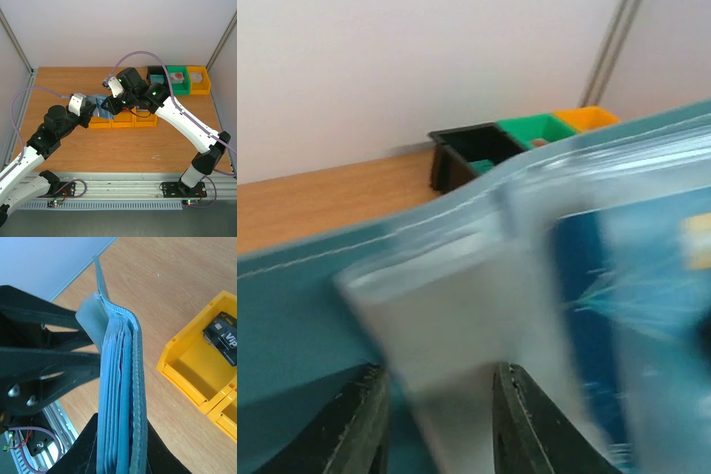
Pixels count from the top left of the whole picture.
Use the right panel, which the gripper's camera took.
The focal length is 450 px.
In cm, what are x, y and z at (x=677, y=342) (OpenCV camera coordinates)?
(3.9, 2.0, 8.9)

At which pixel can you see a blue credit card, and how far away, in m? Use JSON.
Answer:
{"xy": [647, 304], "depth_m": 0.086}

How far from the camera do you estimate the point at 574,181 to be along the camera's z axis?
0.264 ft

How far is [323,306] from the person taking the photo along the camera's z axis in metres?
0.081

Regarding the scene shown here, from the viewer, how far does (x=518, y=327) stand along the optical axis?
91 mm

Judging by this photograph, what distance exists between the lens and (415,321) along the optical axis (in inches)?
3.38

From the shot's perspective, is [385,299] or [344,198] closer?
[385,299]

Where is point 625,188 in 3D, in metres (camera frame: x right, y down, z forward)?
(0.026, -0.008, 0.080)

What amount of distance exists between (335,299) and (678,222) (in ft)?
0.208

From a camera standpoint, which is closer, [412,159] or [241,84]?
[241,84]

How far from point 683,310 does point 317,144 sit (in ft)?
1.954

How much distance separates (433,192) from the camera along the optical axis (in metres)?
0.644

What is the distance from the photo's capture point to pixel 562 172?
81 millimetres

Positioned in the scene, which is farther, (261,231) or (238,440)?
(261,231)

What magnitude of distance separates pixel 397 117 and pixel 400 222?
61.4 cm

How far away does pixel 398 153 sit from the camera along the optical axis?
0.701 meters

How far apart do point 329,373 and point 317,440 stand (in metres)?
0.029

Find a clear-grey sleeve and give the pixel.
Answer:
[442,304]

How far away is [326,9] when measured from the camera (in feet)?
1.646
